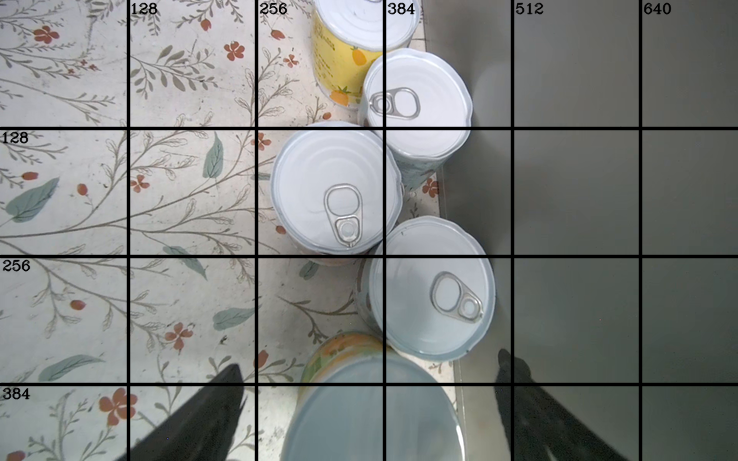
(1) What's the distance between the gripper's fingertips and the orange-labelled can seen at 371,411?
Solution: 2.1 centimeters
